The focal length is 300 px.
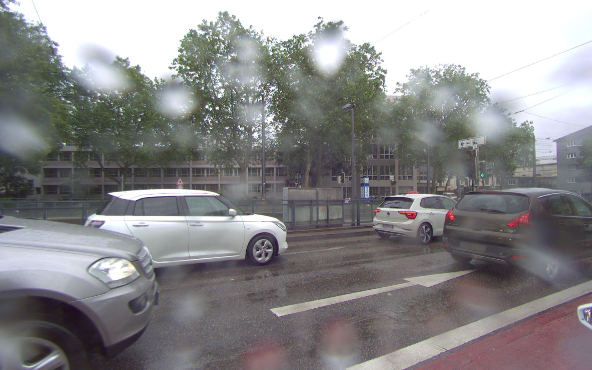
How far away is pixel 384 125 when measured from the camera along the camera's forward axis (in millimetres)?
51690

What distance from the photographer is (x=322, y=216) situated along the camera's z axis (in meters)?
10.7

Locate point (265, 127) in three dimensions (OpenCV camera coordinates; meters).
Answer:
(-4.47, -7.82, 41.07)

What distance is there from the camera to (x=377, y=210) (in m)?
9.43

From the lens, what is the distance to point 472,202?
5605 mm

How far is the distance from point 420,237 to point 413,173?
182 feet

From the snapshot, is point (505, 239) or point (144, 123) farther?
point (144, 123)

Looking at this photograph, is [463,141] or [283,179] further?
[283,179]

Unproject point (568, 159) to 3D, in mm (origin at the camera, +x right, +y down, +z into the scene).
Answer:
(65671, -6394, 73774)

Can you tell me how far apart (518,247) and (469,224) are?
2.62ft

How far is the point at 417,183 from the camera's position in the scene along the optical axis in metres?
61.2

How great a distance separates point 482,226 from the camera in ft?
17.7

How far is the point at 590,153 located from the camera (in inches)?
2319

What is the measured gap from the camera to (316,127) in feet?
107

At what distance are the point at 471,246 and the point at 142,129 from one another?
49137 mm

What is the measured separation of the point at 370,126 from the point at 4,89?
4063cm

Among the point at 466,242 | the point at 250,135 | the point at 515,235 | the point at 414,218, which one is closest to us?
the point at 515,235

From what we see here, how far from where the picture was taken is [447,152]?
1788 inches

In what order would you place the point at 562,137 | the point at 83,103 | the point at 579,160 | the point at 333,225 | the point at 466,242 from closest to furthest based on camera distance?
the point at 466,242 → the point at 333,225 → the point at 83,103 → the point at 579,160 → the point at 562,137

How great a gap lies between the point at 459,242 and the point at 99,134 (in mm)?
49017

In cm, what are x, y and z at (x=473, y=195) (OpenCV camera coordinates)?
(321, 15, 557)

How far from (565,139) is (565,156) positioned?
4091 millimetres

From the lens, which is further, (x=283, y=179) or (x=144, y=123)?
(x=283, y=179)
